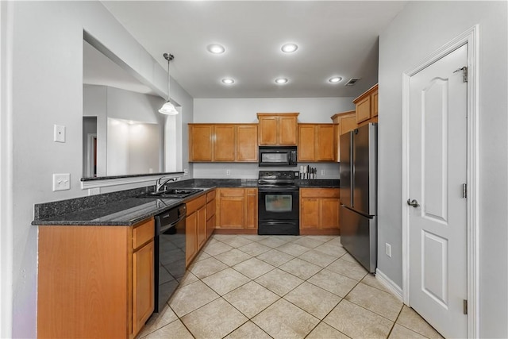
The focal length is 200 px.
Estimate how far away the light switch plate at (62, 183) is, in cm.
141.9
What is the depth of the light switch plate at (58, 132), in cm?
139.9
